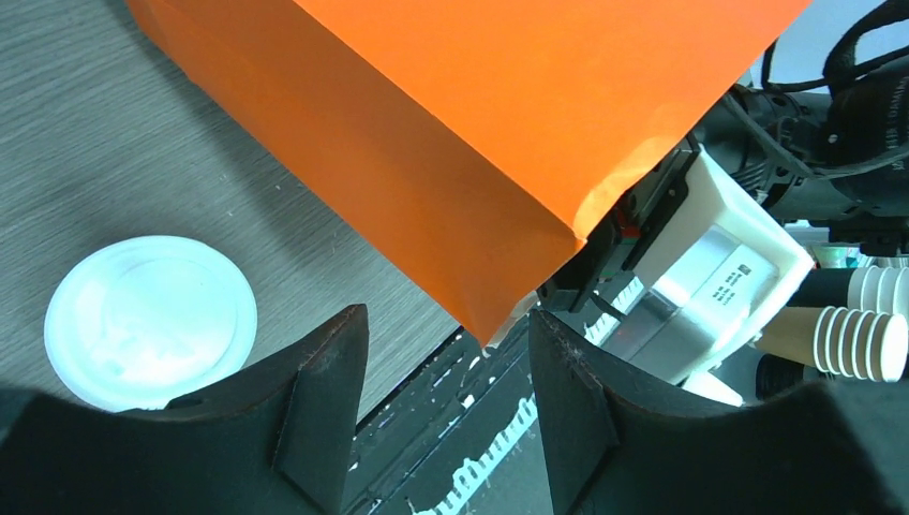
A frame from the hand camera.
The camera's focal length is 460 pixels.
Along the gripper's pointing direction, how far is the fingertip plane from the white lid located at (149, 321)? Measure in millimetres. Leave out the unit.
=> 47
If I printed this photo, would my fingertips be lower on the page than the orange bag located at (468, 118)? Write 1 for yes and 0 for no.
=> 1
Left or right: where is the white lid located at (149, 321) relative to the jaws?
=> left
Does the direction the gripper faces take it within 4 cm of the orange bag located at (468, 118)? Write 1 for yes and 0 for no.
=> 0
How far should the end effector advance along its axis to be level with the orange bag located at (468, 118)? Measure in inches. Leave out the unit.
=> 0.9
